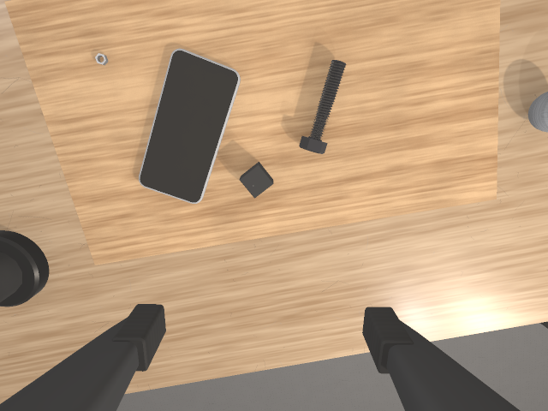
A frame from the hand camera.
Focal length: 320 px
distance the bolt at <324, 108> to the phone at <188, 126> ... 14 cm
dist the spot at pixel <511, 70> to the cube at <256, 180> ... 30 cm
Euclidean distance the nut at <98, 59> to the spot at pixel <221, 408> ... 167 cm
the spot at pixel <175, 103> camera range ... 33 cm
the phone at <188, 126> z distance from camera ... 34 cm
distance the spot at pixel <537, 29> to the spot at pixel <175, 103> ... 38 cm
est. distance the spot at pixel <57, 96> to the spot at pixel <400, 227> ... 41 cm
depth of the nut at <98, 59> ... 33 cm
